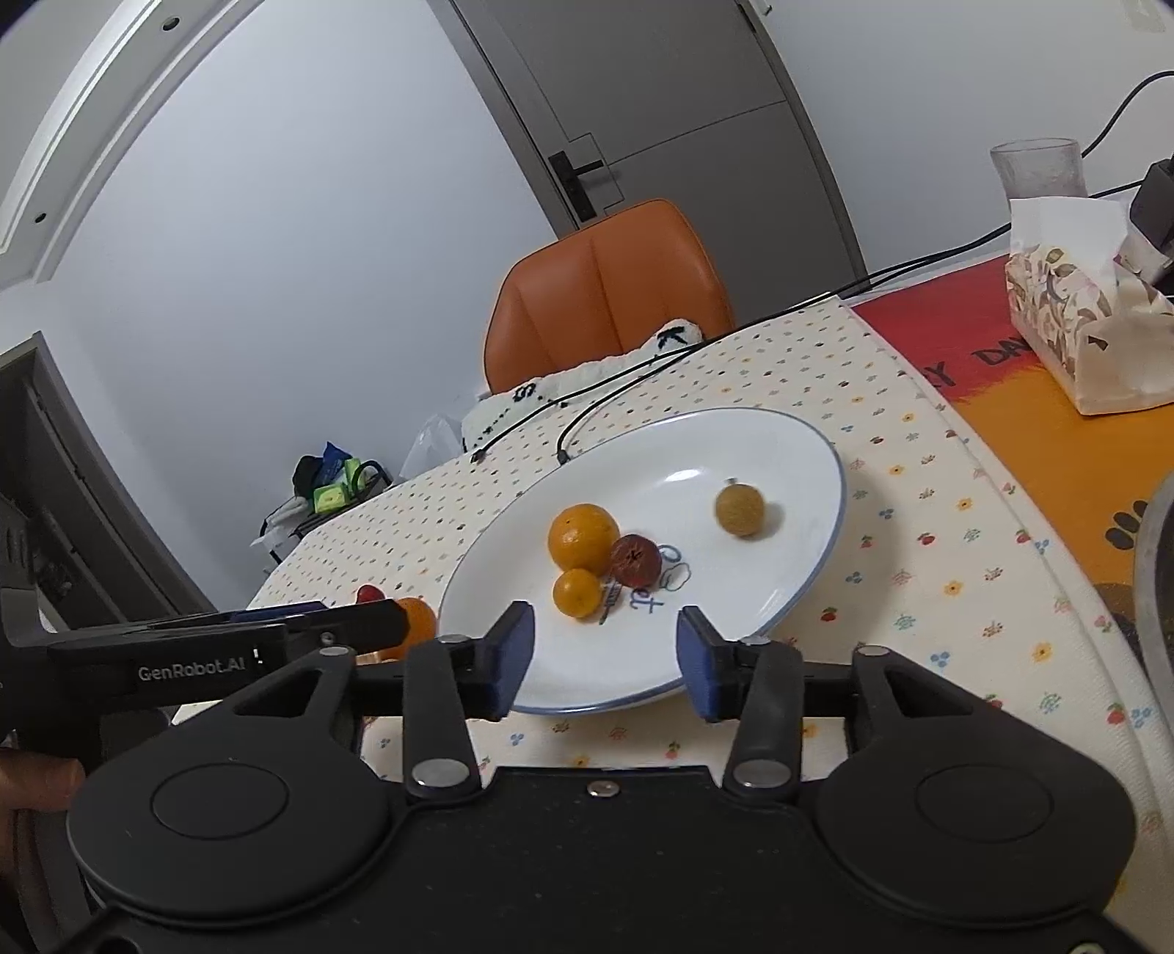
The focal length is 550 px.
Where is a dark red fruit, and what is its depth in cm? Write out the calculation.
Pixel: (633, 555)
Edge pixels: (635, 534), (635, 588)
Apparent size = 588 − 534 = 54 px
Actual size ≈ 2.6 cm
Distance = focal length × actual size ÷ apparent size = 550 × 2.6 ÷ 54 = 26.5 cm
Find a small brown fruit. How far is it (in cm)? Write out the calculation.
Pixel: (739, 508)
Edge pixels: (739, 483), (739, 536)
Apparent size = 536 − 483 = 53 px
Actual size ≈ 2.5 cm
Distance = focal length × actual size ÷ apparent size = 550 × 2.5 ÷ 53 = 25.9 cm
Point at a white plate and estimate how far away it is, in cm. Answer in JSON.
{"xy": [658, 478], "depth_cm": 32.4}
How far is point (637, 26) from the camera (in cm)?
122.8
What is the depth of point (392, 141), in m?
1.441
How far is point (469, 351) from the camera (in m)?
1.800
